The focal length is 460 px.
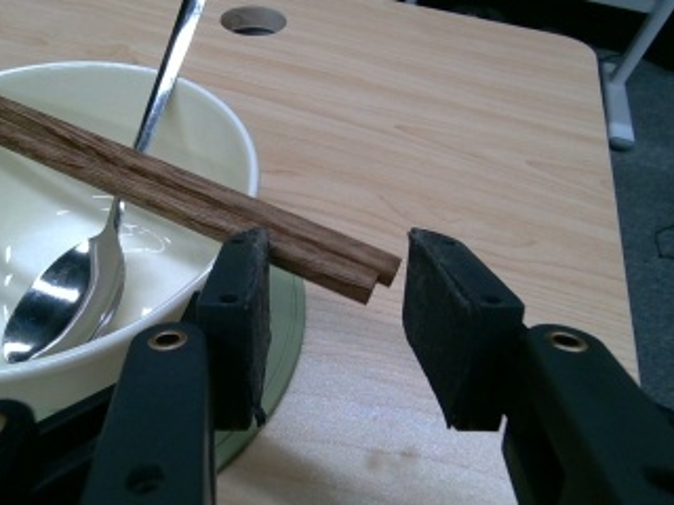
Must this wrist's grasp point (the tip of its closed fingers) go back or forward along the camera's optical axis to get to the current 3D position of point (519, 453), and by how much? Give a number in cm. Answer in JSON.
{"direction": "back", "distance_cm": 4.2}

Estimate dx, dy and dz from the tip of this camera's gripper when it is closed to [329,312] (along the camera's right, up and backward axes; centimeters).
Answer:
(-0.3, -1.8, -7.3)

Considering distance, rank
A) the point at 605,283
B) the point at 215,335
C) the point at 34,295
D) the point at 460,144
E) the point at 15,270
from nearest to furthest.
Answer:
1. the point at 215,335
2. the point at 34,295
3. the point at 15,270
4. the point at 605,283
5. the point at 460,144

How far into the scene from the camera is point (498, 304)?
0.242 feet

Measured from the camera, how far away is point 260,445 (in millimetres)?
150

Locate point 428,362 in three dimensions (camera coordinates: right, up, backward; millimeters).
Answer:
(18, -22, -91)

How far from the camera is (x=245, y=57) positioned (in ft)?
0.999

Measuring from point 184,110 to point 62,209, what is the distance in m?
0.067

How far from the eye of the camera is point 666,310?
41.94 inches

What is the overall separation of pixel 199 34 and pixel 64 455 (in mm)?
325

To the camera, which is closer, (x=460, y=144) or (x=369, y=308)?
(x=369, y=308)

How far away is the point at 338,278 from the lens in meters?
0.098

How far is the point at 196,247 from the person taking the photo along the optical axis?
0.177 m

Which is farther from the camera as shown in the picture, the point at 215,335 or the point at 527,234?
the point at 527,234

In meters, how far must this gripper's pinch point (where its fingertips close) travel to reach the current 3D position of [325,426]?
0.069

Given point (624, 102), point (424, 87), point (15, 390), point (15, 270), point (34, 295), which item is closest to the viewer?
point (15, 390)

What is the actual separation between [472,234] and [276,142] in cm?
11.4

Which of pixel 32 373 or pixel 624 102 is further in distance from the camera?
pixel 624 102

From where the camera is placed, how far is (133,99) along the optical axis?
163 millimetres

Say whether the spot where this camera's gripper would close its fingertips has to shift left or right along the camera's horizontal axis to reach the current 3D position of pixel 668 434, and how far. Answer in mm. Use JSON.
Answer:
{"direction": "right", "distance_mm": 38}

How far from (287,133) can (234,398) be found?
0.670 ft

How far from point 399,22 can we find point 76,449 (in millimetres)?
373

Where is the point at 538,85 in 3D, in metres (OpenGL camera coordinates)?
(0.135, 0.113, -0.319)

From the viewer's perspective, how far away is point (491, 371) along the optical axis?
0.251ft

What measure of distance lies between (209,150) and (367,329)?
91mm

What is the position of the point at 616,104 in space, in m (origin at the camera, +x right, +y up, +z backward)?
(0.878, 0.470, -1.511)

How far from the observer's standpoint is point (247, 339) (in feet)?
0.236
